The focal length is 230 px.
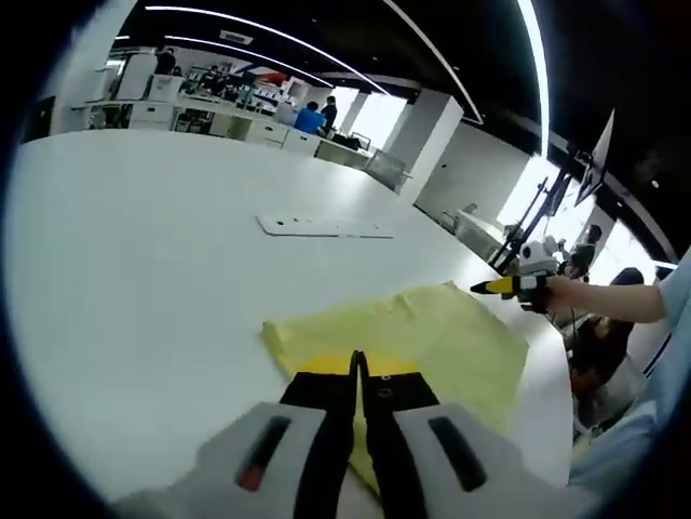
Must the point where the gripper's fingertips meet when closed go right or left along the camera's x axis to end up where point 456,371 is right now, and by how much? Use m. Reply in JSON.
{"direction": "right", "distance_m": 0.115}

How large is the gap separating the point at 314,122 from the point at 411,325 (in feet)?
8.175

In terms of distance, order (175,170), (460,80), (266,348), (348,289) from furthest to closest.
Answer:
(460,80) > (175,170) > (348,289) > (266,348)

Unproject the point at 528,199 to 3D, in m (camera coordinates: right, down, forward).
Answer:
(3.524, -1.112, 3.590)

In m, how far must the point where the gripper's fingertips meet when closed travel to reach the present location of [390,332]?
0.115

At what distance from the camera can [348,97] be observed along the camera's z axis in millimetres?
5622

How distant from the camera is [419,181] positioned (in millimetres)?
4411

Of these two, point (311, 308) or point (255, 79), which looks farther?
point (255, 79)

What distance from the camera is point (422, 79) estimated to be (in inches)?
136.56

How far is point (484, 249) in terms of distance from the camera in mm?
2149

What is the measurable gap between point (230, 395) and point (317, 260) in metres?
0.201

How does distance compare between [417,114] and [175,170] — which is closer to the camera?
[175,170]

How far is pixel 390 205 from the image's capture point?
0.734m

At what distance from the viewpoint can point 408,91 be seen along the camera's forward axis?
447.3 cm

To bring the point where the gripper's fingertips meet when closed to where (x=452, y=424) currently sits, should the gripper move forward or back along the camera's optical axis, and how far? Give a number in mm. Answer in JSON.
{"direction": "back", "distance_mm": 74}

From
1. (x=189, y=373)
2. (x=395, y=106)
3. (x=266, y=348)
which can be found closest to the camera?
(x=189, y=373)

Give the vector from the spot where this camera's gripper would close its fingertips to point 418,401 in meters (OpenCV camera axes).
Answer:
(0.025, 0.002, -0.058)

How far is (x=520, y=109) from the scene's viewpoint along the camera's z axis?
2.459 metres

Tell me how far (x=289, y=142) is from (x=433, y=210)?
3.838 meters

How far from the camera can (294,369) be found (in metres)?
0.148

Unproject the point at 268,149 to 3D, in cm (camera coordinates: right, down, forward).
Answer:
(-30.8, -36.2, 69.3)

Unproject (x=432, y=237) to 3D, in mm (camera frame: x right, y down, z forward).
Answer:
(227, -49, 654)

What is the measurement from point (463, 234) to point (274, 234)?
2.384 m

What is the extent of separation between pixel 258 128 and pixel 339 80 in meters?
5.671

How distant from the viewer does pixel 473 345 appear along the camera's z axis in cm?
27.0

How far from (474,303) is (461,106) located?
16.778 ft

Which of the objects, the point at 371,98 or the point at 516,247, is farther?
the point at 371,98
